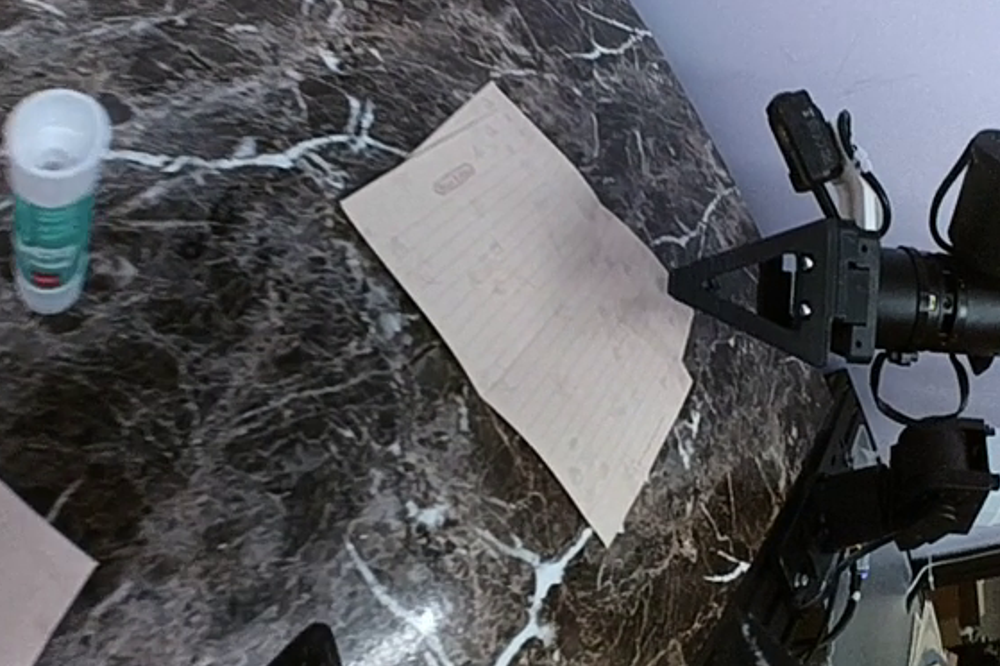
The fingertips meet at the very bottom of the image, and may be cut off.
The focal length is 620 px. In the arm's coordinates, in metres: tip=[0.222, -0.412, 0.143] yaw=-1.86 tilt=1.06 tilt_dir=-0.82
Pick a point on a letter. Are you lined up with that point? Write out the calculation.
Letter: pixel (532, 290)
Spot straight below the gripper: (271, 614)
Error right in the picture ≈ 0.117 m
Error up in the picture ≈ 0.159 m
Picture right, in the arm's axes = (cos(yaw), sin(yaw)) = (cos(-1.86), sin(-1.86)) = (-0.285, -0.958)
Picture up, in the arm's axes = (-sin(yaw), cos(yaw)) = (0.958, -0.285)
Move = error right × picture right + error up × picture up = 0.117 × (-0.285, -0.958) + 0.159 × (0.958, -0.285) = (0.119, -0.157) m
New position = tip + move = (0.222, -0.412) + (0.119, -0.157) = (0.341, -0.569) m
Length of the move = √(0.119² + (-0.157)²) = 0.197 m
Lined up (within 0.02 m)? 0.197 ≥ 0.02, so no
